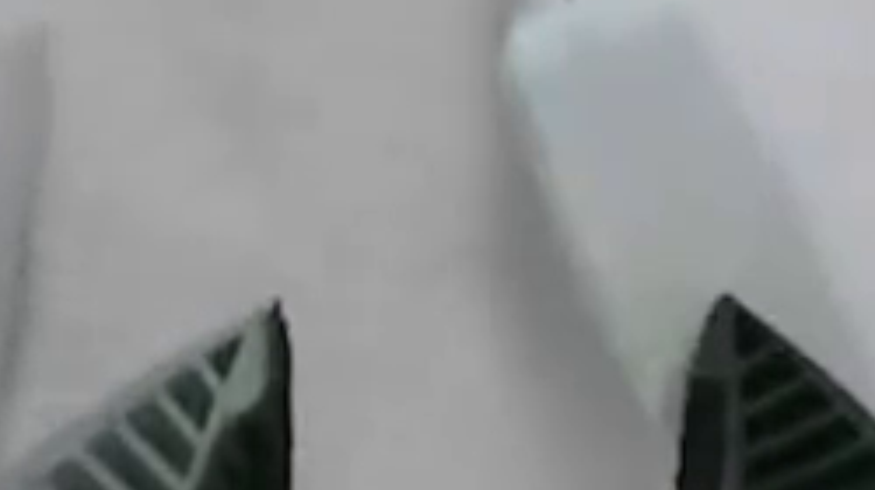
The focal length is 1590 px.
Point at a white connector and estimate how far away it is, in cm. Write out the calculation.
Position in the image: (677, 215)
Endpoints: (549, 207), (752, 120)
Size in pixels = √((752 - 549)² + (207 - 120)²) = 221 px
True size ≈ 1.9 cm
Distance = focal length × true size / size in pixels = 1590 × 1.9 / 221 = 13.7 cm
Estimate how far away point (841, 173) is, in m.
0.14
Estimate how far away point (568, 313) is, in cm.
14.7
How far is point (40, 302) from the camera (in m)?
0.15
